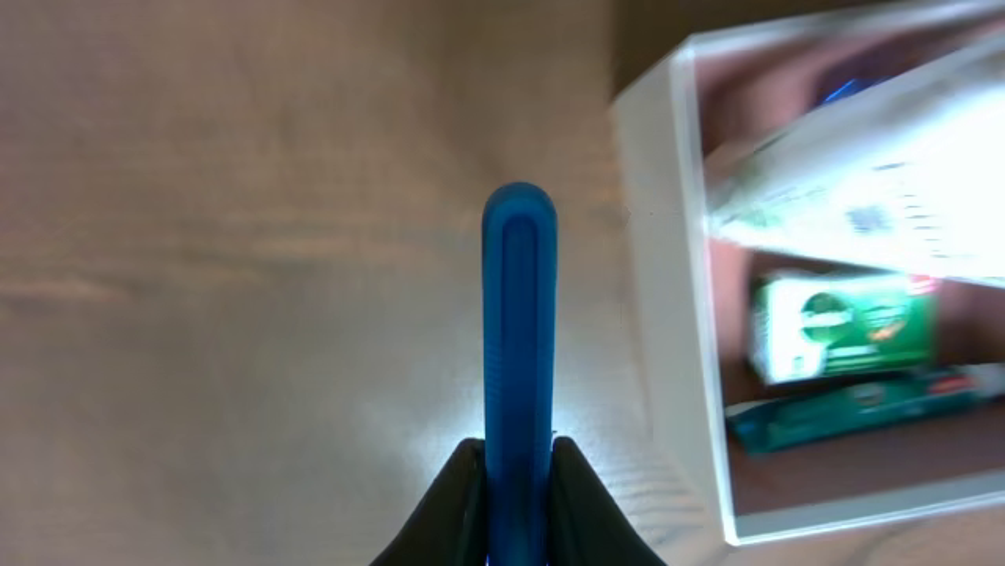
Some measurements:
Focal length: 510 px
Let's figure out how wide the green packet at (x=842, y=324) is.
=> around 5.0 centimeters
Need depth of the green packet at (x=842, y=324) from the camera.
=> around 25.5 centimeters
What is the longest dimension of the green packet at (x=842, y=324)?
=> around 9.3 centimeters
